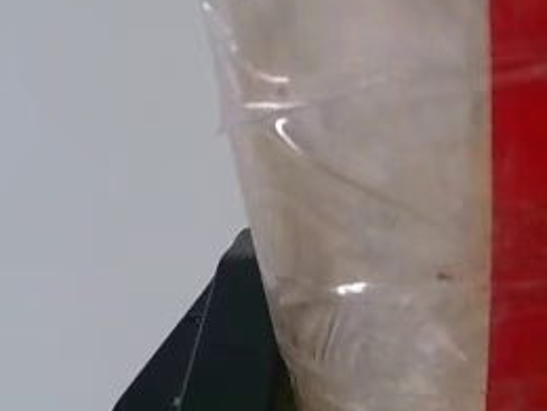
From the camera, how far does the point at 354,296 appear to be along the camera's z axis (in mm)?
63

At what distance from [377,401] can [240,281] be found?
1.7cm

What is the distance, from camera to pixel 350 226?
0.061 meters

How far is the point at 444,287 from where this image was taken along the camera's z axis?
0.060 metres

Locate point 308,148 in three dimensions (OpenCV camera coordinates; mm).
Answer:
(3, -4, 61)

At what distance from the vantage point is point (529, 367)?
2.38 inches

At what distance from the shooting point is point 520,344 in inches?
2.36

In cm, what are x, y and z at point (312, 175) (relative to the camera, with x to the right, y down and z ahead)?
(0.3, -0.2, 6.2)

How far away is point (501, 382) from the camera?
62 millimetres

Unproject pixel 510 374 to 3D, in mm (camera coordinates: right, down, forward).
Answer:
(18, 13, 61)

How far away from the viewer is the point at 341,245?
6.2 centimetres

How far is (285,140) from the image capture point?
62 mm

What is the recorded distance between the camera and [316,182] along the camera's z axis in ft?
0.202
